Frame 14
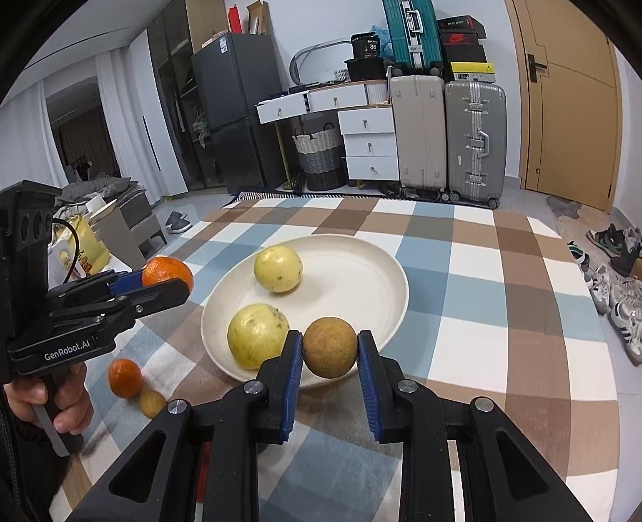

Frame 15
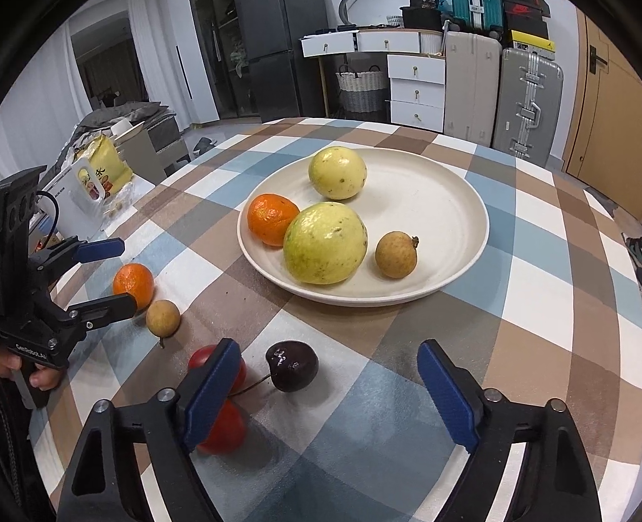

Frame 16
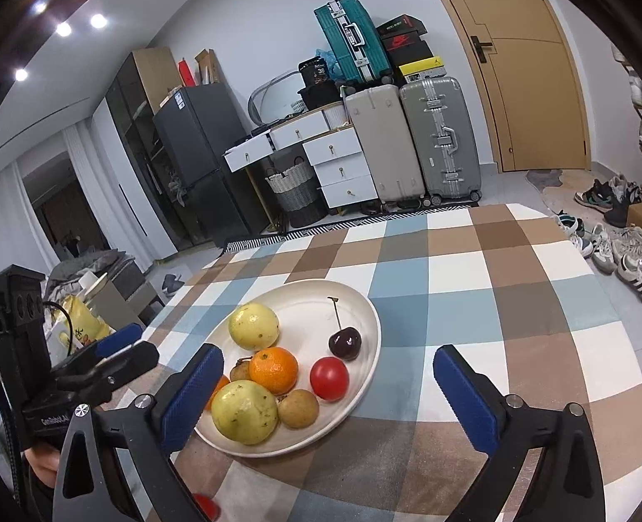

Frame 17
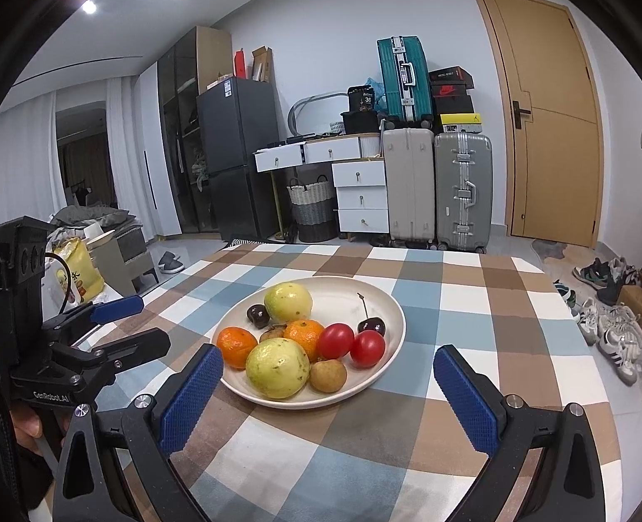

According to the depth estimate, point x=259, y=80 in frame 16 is one hundred ninety-seven centimetres from the camera.
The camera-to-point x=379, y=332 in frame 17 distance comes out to twenty-seven centimetres.
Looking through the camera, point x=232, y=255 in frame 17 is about sixty-six centimetres away.
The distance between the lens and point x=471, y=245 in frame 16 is thirty-two centimetres.
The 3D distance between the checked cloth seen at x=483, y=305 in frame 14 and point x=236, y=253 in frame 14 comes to forty centimetres.
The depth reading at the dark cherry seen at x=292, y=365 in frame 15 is fourteen centimetres.
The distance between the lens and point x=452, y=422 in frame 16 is fifteen centimetres.
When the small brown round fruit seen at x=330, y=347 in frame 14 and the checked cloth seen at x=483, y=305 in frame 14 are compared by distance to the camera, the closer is the small brown round fruit.
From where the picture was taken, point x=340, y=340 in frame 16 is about twenty-three centimetres away.
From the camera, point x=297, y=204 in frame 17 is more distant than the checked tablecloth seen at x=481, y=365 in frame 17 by two hundred one centimetres.
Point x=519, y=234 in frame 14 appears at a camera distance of thirty-three centimetres.
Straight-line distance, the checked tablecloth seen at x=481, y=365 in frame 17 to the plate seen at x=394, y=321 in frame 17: twelve centimetres.
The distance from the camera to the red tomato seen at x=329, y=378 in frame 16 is twenty centimetres.
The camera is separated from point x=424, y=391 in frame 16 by eighteen centimetres.
